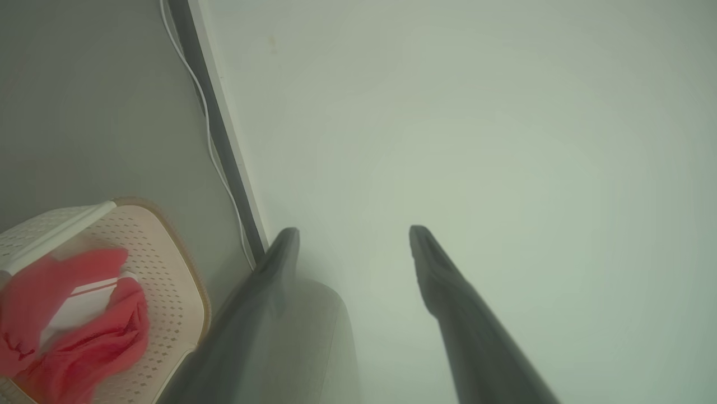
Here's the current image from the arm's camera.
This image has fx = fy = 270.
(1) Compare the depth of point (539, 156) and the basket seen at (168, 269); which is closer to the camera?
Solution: the basket seen at (168, 269)
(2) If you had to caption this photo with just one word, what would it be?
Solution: Laundry
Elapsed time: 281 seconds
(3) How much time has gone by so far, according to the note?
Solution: 281 seconds
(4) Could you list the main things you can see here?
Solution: Basket, red cloth, white cable, pale wall, gripper fingers
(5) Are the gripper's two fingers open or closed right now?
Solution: Open, with a gap between
